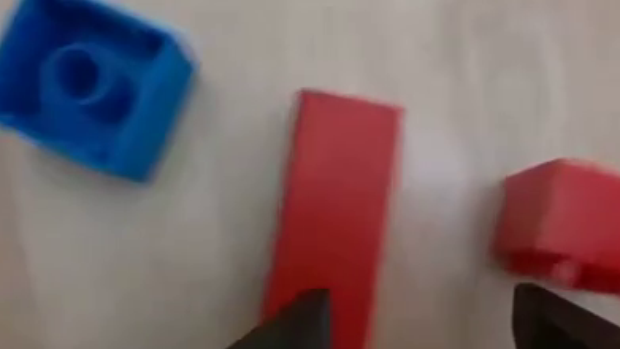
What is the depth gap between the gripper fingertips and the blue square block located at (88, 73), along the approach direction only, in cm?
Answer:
1.6 cm
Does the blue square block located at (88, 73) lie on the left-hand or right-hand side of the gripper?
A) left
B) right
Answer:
A) left
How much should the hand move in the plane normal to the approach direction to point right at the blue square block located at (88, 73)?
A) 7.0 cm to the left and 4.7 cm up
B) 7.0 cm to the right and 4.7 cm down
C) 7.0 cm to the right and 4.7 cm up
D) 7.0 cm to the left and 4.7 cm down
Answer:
A) 7.0 cm to the left and 4.7 cm up
